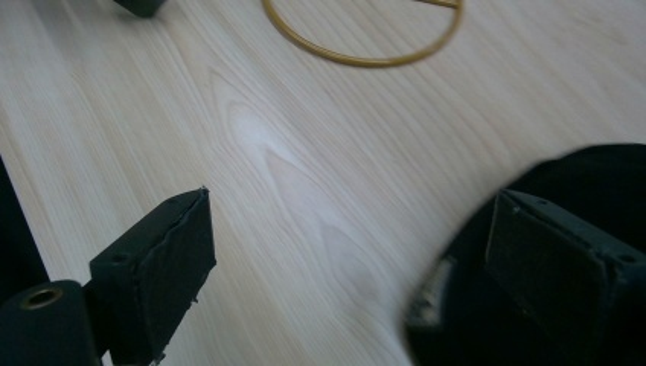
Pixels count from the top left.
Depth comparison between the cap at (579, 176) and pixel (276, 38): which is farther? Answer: Pixel (276, 38).
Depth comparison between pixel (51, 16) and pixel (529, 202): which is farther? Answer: Pixel (51, 16).
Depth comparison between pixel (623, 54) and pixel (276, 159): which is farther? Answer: Pixel (623, 54).
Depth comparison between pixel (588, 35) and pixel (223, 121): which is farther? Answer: Pixel (588, 35).
